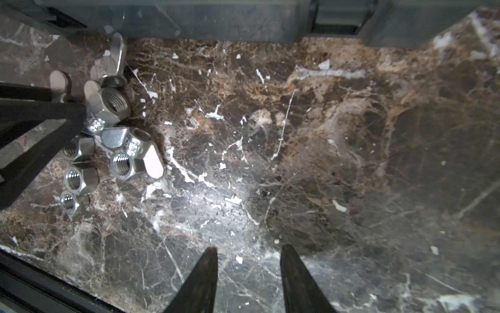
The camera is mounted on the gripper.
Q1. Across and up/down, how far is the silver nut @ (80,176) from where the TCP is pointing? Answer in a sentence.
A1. The planar move that aligns the end effector with the silver nut @ (80,176) is 14.5 centimeters to the left and 0.3 centimeters up.

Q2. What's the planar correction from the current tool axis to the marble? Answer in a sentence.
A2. Depth aside, aligning with the marble needs a move of 5.3 centimeters to the right and 4.1 centimeters up.

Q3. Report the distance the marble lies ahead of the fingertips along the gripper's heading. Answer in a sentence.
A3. To be level with the marble, the gripper must still advance 4.4 centimeters.

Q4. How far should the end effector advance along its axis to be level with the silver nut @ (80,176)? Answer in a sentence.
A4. The fingertips would draw level with the silver nut @ (80,176) after a forward move of 6.9 centimeters.

